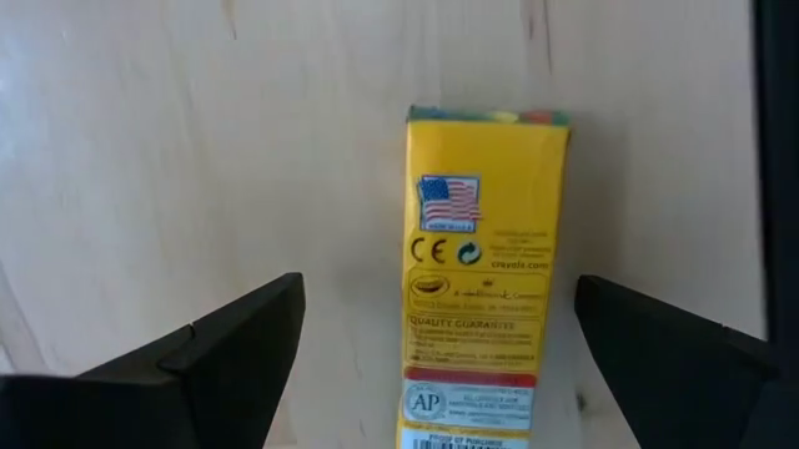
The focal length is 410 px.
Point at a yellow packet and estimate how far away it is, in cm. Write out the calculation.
Pixel: (483, 181)
Opposite edges: (404, 277), (549, 284)
Apparent size = sqrt((549 - 404)^2 + (284 - 277)^2) = 145 px
Physical size: about 3.4 cm
Depth = focal length * physical size / apparent size = 410 * 3.4 / 145 = 9.6 cm
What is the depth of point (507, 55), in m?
0.099
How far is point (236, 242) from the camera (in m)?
0.115
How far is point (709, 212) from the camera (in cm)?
10.3
